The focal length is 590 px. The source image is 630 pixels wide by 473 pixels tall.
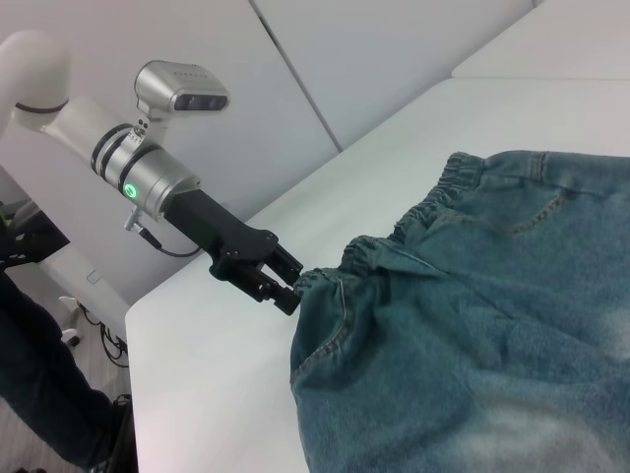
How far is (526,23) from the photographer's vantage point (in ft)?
2.978

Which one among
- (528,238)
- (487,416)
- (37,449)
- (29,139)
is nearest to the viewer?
(487,416)

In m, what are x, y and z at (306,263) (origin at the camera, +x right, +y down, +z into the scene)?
(-0.016, 0.028, 0.653)

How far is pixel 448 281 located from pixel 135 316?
1.598ft

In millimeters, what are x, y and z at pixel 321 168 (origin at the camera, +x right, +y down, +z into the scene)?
(0, -104, 886)

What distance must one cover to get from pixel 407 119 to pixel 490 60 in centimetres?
14.7

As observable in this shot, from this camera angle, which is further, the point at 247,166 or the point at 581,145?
the point at 247,166

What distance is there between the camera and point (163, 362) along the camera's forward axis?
0.650m

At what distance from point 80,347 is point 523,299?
2.512m

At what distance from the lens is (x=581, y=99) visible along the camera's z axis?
614 millimetres

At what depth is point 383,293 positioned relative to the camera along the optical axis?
1.701 ft

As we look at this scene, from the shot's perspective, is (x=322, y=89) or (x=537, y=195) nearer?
(x=537, y=195)

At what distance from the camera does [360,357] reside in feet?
1.534

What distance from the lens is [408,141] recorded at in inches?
30.73

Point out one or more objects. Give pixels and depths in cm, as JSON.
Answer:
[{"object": "shorts", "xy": [472, 326], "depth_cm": 42.3}]

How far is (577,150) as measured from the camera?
0.538 meters

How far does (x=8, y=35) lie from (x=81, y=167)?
6.80 inches

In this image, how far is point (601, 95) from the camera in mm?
596
